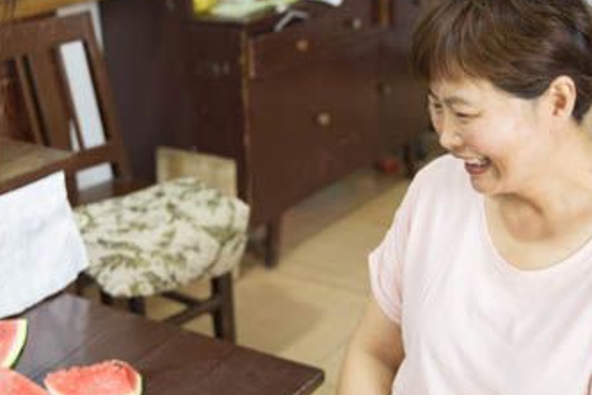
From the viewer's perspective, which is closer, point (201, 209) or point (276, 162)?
point (201, 209)

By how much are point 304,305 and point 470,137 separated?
6.41 ft

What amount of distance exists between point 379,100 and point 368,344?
245 cm

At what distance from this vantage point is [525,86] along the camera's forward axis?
51.1 inches

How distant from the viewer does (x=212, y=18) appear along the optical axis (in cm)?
315

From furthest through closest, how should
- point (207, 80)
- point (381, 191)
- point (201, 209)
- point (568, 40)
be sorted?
point (381, 191) → point (207, 80) → point (201, 209) → point (568, 40)

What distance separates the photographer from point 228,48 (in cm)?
313

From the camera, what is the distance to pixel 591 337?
133 centimetres

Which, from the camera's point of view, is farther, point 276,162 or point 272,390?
point 276,162

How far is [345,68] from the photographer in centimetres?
367

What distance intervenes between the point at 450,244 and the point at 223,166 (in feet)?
6.08

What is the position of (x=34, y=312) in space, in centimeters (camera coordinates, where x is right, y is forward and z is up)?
(-46, 165, -20)

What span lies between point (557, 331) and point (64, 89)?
6.12 feet

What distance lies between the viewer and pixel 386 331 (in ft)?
5.27

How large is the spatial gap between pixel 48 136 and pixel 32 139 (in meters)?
0.05

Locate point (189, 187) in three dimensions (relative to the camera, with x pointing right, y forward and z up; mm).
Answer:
(-316, 2814, 29)

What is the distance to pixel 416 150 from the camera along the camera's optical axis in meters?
4.57

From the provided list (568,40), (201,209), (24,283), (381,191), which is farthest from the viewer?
(381,191)

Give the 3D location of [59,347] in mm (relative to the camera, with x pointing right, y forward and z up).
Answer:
(-380, 1502, -242)

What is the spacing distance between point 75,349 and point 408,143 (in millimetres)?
3024

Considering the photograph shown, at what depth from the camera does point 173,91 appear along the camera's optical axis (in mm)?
3306

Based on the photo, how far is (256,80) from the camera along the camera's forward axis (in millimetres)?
3183

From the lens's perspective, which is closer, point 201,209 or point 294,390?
point 294,390
